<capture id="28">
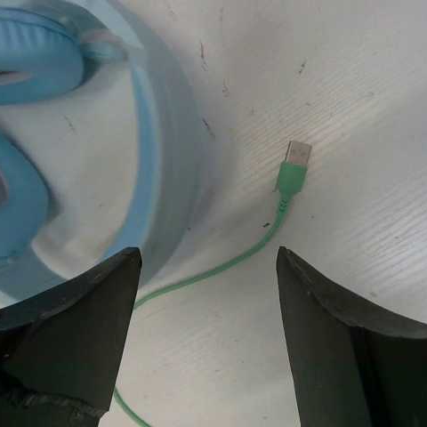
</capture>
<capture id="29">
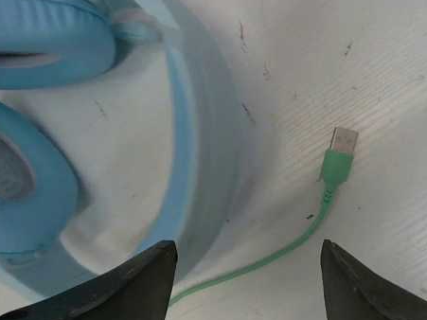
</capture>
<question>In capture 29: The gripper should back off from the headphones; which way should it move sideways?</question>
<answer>right</answer>
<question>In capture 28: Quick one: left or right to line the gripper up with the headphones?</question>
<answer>left</answer>
